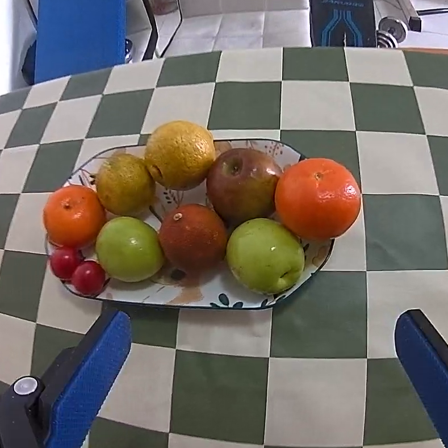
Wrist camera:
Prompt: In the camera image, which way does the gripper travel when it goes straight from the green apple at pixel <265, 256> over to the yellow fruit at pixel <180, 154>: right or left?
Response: left

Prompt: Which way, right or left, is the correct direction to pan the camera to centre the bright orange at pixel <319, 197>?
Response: right

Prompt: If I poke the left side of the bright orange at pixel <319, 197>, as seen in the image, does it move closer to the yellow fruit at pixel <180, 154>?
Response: no

